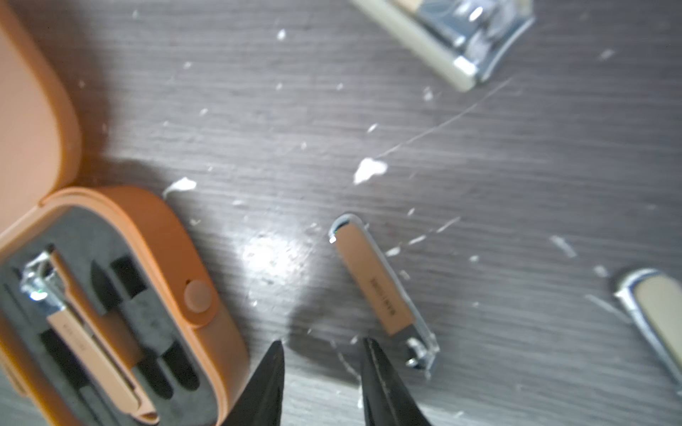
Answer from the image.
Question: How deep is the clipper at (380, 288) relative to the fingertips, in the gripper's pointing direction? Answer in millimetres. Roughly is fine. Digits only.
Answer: 5

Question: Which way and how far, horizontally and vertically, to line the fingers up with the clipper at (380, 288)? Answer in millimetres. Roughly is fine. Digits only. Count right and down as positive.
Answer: (17, -25)

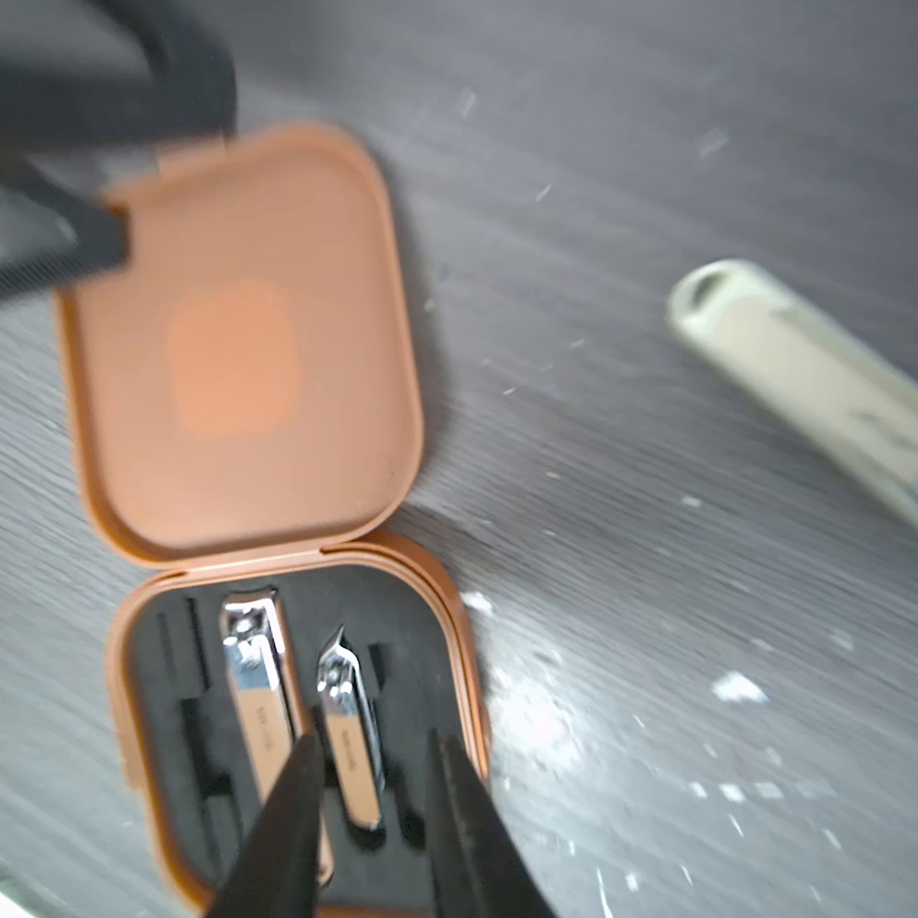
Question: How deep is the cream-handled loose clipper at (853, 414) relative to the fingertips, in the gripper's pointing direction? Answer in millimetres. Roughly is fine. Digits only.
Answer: 48

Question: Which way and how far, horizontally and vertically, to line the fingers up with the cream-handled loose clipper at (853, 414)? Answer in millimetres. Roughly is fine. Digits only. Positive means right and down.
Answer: (104, -44)

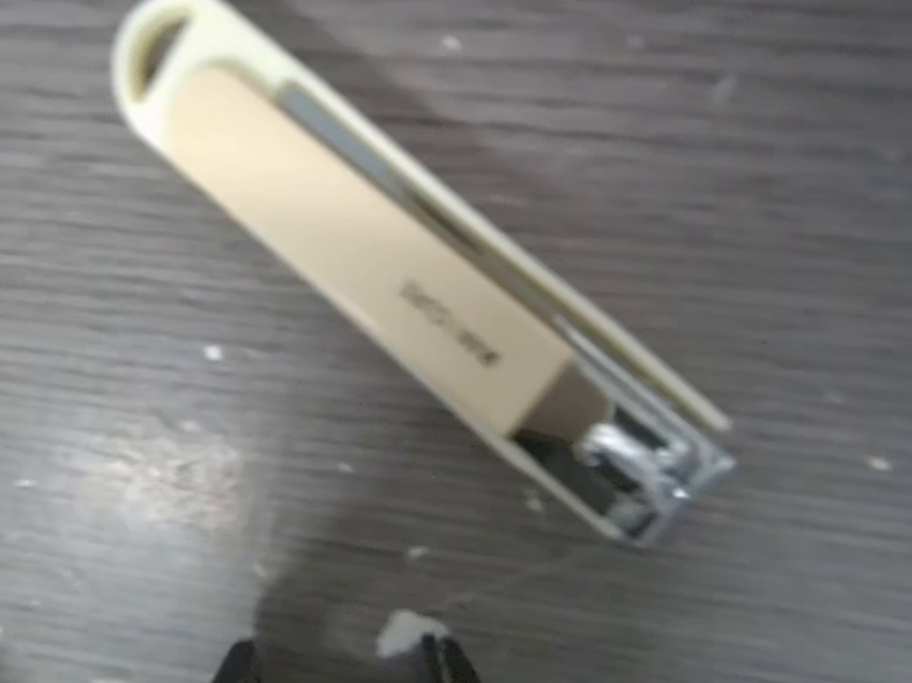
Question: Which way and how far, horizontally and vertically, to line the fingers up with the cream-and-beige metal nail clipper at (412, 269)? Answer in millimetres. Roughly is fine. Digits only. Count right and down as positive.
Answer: (5, -59)

